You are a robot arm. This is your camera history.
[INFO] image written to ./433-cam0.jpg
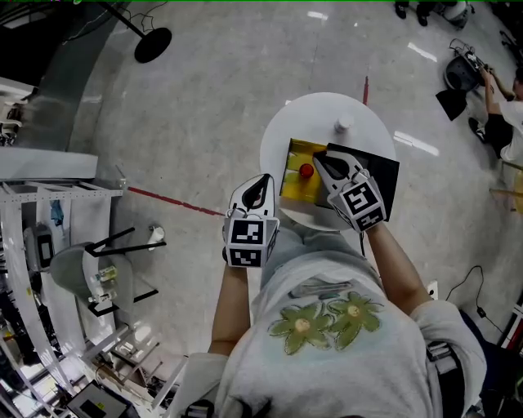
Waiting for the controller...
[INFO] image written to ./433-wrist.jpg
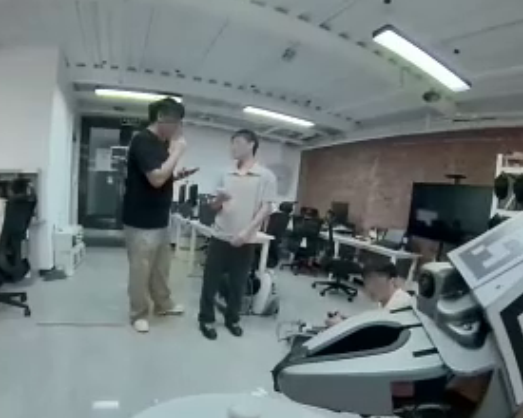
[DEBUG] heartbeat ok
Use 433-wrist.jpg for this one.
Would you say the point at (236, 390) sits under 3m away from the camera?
Yes.

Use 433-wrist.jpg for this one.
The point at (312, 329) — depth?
2.20m.

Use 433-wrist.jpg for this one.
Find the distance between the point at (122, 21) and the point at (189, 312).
3.12m.

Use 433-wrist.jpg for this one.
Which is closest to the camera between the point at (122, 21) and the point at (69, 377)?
The point at (69, 377).

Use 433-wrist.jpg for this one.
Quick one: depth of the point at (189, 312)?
2.56m.

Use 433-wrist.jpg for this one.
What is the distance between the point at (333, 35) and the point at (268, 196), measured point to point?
2.03m.

